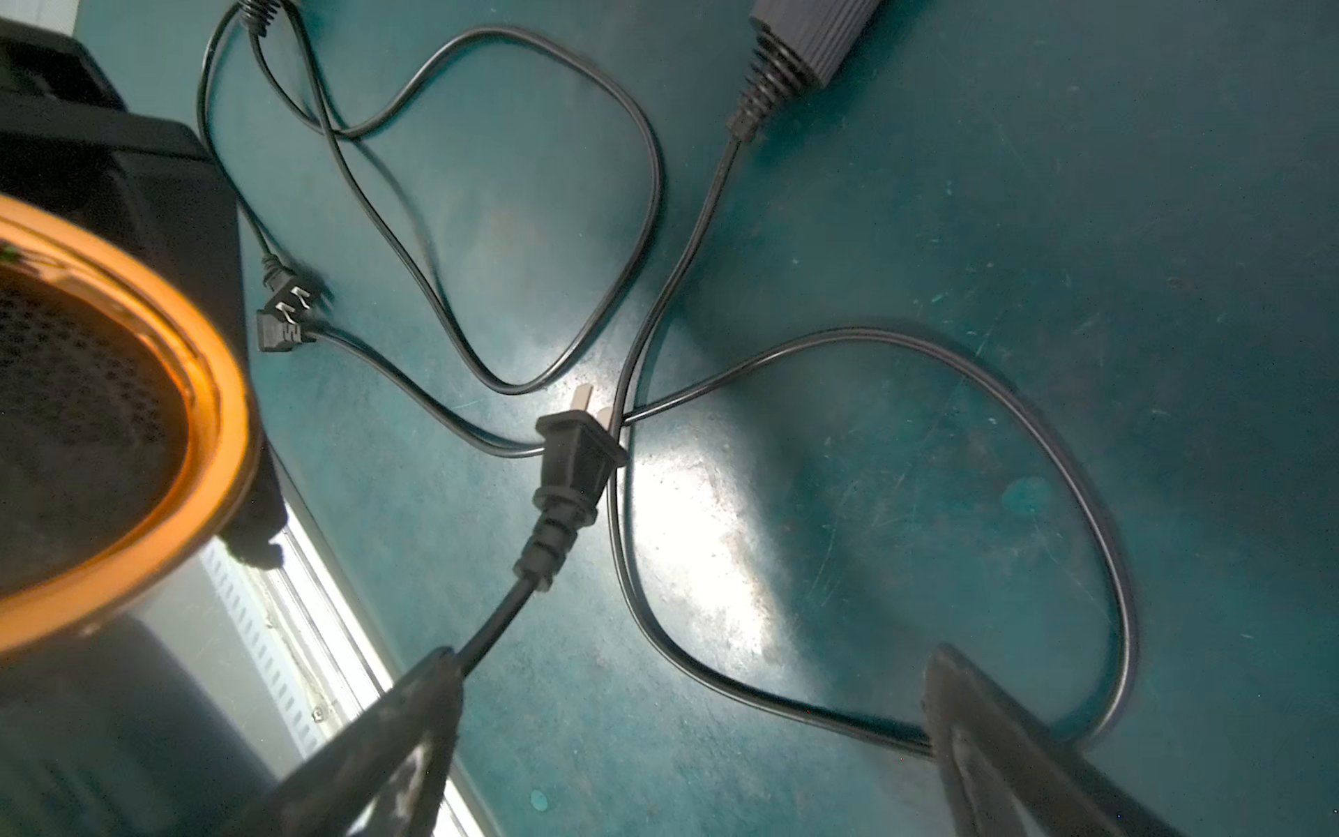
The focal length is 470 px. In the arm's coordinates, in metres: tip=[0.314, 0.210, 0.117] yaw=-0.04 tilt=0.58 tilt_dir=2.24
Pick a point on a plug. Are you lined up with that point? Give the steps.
Plug: pixel (569, 510)
Where the gripper would land: (790, 530)
Error right in the picture ≈ -0.052 m
Error up in the picture ≈ 0.020 m
Picture right, in the arm's axes = (cos(yaw), sin(yaw)) = (cos(-0.04), sin(-0.04)) = (0.999, -0.040)
Picture up, in the arm's axes = (-sin(yaw), cos(yaw)) = (0.040, 0.999)
Move = error right × picture right + error up × picture up = -0.052 × (0.999, -0.040) + 0.020 × (0.040, 0.999) = (-0.051, 0.022) m
New position = tip + move = (0.314, 0.210) + (-0.051, 0.022) = (0.263, 0.232) m
Length of the move = √((-0.051)² + 0.022²) = 0.056 m
Lined up (within 0.02 m)? 0.056 ≥ 0.02, so no
